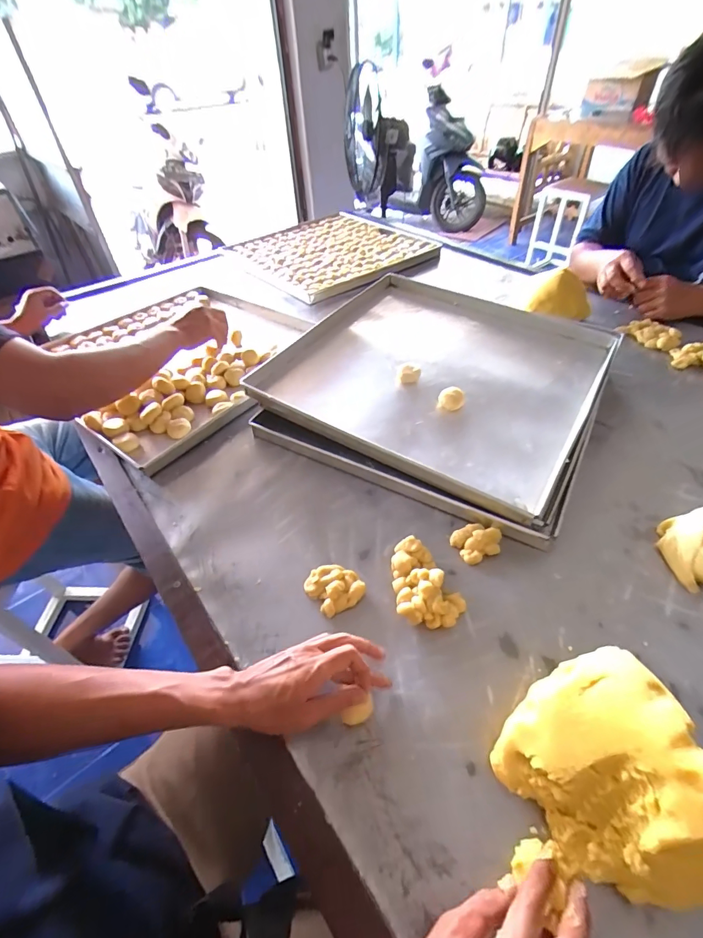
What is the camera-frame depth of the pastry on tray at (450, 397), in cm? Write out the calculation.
Edge pixels: (437, 399), (464, 399)
Actual size across the view ≈ 4.6 cm
Size in the image = 464 - 437 = 27 px
Focal length ≈ 410 px
Depth = focal length * actual size / size in the image = 410 * 4.6 / 27 = 69.9 cm
